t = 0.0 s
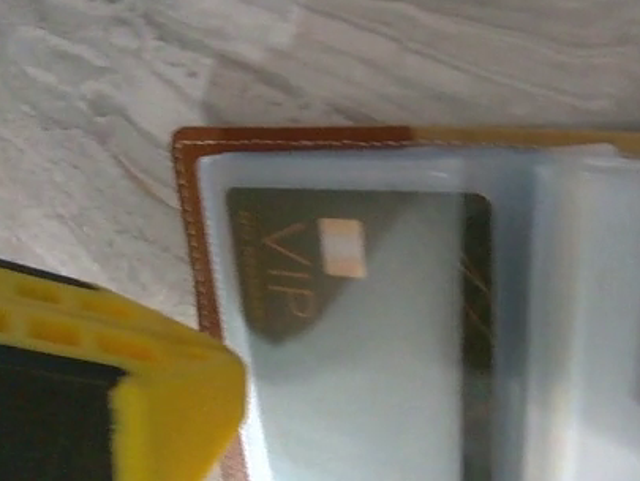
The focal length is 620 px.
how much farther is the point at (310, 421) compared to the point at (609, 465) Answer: About 2.6 centimeters
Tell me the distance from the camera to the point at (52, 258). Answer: About 19.4 centimeters
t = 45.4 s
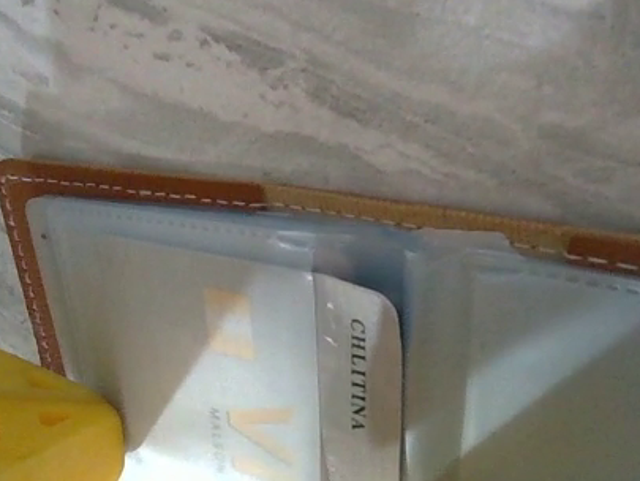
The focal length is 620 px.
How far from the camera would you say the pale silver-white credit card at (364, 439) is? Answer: About 9.0 centimeters
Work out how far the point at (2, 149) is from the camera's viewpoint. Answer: About 12.0 centimeters
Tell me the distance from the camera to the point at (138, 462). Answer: About 11.9 centimeters
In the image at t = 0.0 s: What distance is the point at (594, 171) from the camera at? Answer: About 9.5 centimeters
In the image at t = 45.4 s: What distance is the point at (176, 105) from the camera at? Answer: About 9.6 centimeters
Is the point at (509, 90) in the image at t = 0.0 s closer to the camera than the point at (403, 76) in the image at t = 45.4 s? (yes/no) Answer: No
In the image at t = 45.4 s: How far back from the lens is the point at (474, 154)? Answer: About 7.6 centimeters
